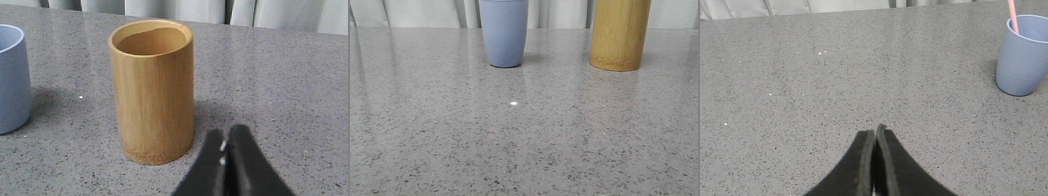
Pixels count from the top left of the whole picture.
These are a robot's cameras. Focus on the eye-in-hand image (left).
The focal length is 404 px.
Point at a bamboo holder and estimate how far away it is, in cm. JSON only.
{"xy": [152, 92], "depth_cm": 37.0}
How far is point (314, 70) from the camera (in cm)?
59.8
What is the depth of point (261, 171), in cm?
8.7
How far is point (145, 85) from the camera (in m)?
0.36
